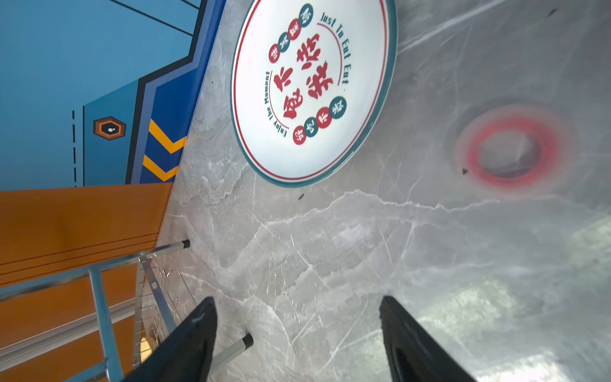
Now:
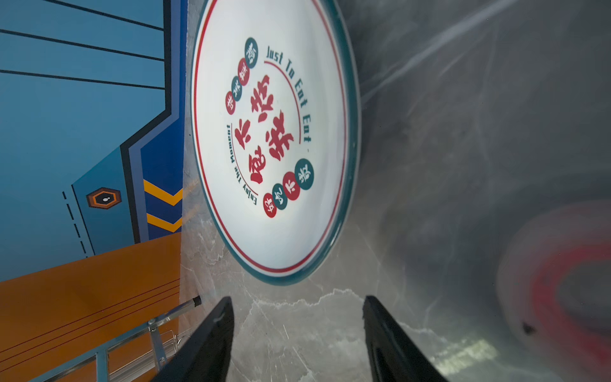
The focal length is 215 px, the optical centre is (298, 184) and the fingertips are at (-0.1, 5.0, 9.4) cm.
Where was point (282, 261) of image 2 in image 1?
[306, 172]
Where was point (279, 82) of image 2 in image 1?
[328, 40]
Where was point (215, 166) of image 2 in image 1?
[248, 106]
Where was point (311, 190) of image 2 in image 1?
[341, 119]
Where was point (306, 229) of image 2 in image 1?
[332, 146]
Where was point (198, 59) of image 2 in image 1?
[252, 15]
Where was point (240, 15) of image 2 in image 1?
out of view
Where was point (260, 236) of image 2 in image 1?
[286, 159]
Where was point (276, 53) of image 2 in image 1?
[329, 19]
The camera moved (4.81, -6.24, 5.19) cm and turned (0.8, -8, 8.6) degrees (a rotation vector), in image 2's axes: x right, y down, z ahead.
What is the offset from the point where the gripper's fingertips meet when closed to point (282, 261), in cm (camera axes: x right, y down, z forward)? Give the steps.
Same point in image 1: (306, 172)
Lens distortion: small
With the camera's turn undone = (306, 172) rotated by (-0.8, 8, -8.6) degrees = (335, 172)
Parallax in y = 172 − 261 = -89 px
Pixels from centre = 172 − 184 = -12 px
Depth = (focal length × move down − pixels from centre × move ahead) / parallax = (215 × (-6.24) − (-12) × 5.19) / (-89) = (-1341.6 − (-62.28)) / (-89) = -1279.32 / (-89) = 14.4 cm
Right of the camera ≈ -1.1 cm
Down from the camera ≈ 4.8 cm
Offset = (right, down, depth) − fingertips = (-1.1, 4.8, 14.4) − (-0.1, 5.0, 9.4) = (-1.0, -0.2, 5.0) cm
If I closed now, would that point be between the fingertips? no
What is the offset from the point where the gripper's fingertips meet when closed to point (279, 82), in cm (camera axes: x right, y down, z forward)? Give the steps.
Same point in image 1: (328, 40)
Lens distortion: small
With the camera's turn undone = (328, 40) rotated by (-0.8, 8, -8.6) degrees = (337, 36)
Parallax in x = 337 − 279 = 58 px
Pixels from centre = 337 − 298 = 39 px
Depth = (focal length × move right − pixels from centre × move ahead) / parallax = (215 × 4.81 − 39 × 5.19) / 58 = (1034.15 − 202.41) / 58 = 831.74 / 58 = 14.3 cm
Right of the camera ≈ -1.2 cm
Down from the camera ≈ -6.4 cm
Offset = (right, down, depth) − fingertips = (-1.2, -6.4, 14.3) − (-0.1, 5.0, 9.4) = (-1.1, -11.4, 4.9) cm
If I closed now, would that point be between the fingertips? no
